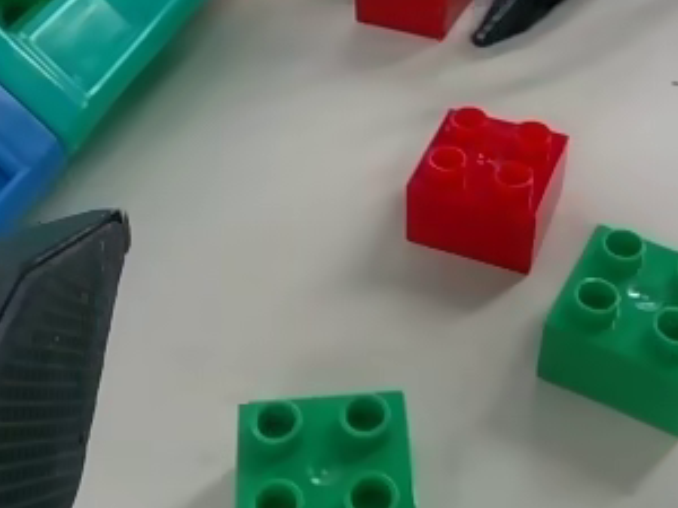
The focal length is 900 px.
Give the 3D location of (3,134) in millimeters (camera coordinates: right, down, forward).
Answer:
(-75, -27, 201)

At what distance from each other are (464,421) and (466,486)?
0.051 ft

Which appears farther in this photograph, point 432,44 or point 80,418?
point 432,44

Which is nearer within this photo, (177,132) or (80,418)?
(80,418)

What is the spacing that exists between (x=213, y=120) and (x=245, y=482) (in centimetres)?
13.1

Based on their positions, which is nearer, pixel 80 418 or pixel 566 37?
pixel 80 418

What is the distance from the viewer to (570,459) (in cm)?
18.0

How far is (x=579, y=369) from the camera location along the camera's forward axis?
0.19 meters

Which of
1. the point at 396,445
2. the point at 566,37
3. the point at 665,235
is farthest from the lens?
the point at 566,37

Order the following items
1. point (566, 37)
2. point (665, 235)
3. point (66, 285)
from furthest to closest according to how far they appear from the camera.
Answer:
point (566, 37) → point (665, 235) → point (66, 285)

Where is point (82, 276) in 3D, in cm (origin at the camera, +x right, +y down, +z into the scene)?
(-2.5, 0.2, 8.9)

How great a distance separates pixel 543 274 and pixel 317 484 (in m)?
0.08

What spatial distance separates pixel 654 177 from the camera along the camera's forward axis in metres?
0.23

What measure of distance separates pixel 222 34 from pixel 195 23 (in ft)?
0.04

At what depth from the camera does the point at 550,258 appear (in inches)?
8.58

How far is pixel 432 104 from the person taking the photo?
26.3 cm

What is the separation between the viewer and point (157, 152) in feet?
0.83

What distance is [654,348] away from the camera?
0.17 m

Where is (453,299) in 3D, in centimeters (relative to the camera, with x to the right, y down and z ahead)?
(2.7, 1.0, 21.1)

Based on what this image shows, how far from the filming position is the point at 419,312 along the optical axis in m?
0.21

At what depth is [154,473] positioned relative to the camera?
185 mm

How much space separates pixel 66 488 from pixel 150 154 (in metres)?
0.18
